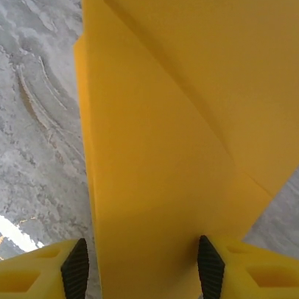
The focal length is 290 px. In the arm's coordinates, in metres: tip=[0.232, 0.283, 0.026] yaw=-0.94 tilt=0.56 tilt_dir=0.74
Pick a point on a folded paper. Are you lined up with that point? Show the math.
Folded paper: at (154, 149)
Spot straight below the gripper: (144, 245)
Gap right in the picture ≈ 0.005 m
Gap up in the picture ≈ 0.034 m
Picture right, in the arm's axes = (cos(yaw), sin(yaw)) = (cos(-0.94), sin(-0.94)) = (0.590, -0.808)
Picture up, in the arm's axes = (-sin(yaw), cos(yaw)) = (0.808, 0.590)
Move = gap right × picture right + gap up × picture up = 0.005 × (0.590, -0.808) + 0.034 × (0.808, 0.590) = (0.030, 0.016) m
Goal = tip + move = (0.232, 0.283) + (0.030, 0.016) = (0.262, 0.299) m
Distance to move = √(0.030² + 0.016²) = 0.034 m
Lined up (within 0.02 m)? 0.034 ≥ 0.02, so no
